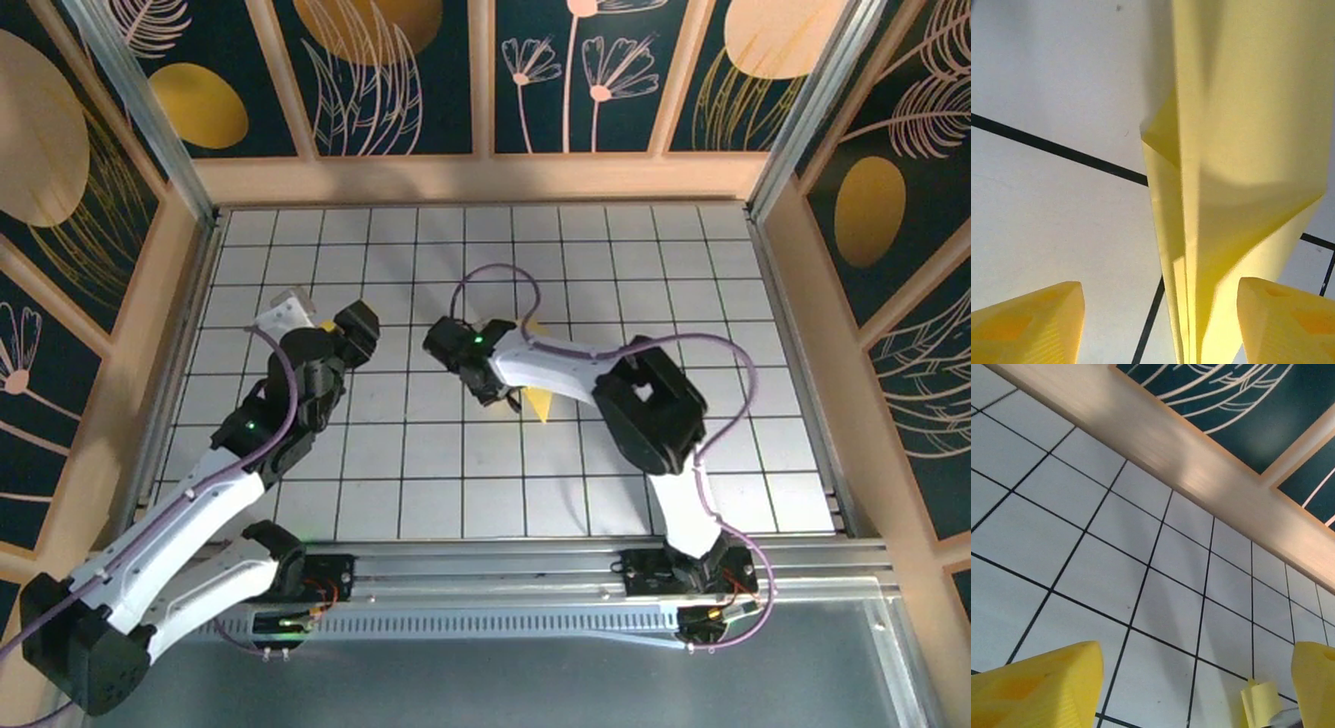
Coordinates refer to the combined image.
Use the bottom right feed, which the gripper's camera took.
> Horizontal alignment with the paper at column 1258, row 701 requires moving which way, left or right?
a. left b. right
b.
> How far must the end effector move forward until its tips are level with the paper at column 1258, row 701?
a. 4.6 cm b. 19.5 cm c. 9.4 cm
b.
